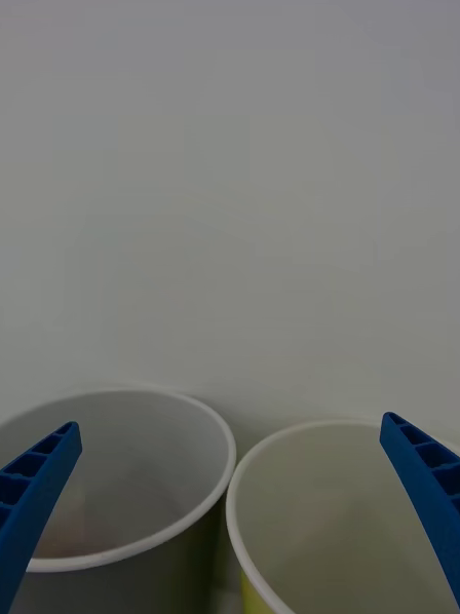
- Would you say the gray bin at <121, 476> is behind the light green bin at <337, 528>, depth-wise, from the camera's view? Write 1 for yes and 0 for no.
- 1
